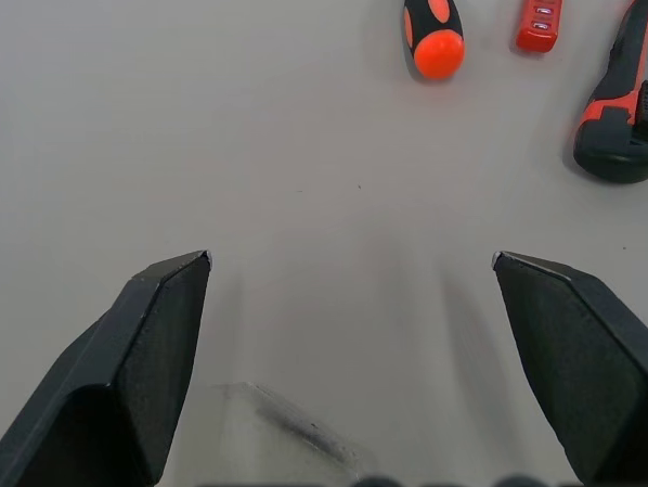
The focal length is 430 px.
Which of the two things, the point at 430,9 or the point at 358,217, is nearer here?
the point at 358,217

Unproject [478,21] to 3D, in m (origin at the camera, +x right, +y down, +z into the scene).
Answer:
(0.078, -0.112, 0.214)

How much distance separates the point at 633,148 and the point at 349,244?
0.114 m

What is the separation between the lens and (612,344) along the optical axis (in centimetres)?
6.3

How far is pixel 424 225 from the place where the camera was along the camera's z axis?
161 mm

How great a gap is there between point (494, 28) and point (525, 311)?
0.176 meters

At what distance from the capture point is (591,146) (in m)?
0.164

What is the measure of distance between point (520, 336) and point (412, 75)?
0.474 feet

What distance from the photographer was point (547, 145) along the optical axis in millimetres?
179

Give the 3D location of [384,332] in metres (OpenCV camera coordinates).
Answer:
(0.020, 0.030, 0.143)

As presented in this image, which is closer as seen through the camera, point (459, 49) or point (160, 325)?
point (160, 325)

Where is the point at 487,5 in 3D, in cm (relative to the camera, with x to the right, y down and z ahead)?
(8.4, -12.3, 21.9)

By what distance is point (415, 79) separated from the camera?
197 mm

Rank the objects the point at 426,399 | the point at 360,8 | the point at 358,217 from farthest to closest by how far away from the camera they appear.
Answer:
the point at 360,8, the point at 358,217, the point at 426,399

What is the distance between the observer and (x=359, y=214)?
0.536ft

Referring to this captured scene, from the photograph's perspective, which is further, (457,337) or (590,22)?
(590,22)

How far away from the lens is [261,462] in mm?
126

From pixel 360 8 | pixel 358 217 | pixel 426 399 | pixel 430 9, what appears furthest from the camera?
pixel 360 8

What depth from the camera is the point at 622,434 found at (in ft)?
0.204

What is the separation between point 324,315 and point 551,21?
0.174m

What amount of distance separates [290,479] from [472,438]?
0.181 ft

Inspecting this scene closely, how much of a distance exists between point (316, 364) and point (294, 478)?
3.3cm

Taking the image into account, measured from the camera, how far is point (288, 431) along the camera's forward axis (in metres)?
0.129
